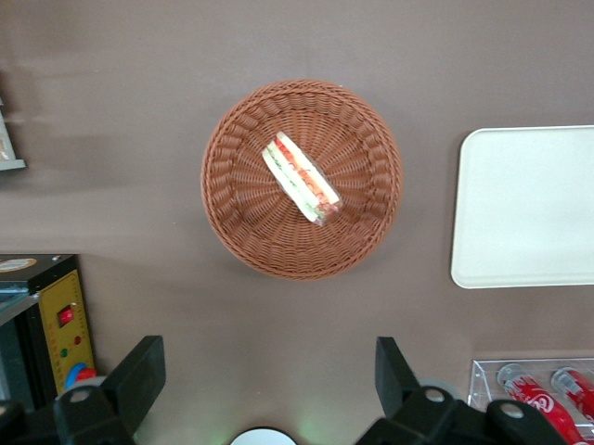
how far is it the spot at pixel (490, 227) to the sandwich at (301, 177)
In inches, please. Estimated: 13 in.
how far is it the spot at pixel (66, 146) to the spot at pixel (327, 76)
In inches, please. Estimated: 17 in.
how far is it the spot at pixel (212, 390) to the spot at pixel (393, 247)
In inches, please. Estimated: 17 in.
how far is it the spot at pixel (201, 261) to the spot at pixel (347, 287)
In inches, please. Estimated: 10 in.
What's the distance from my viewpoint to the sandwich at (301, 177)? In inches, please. The camera is 19 in from the sandwich at (301, 177).
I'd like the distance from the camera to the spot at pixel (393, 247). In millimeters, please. 607 mm from the camera.
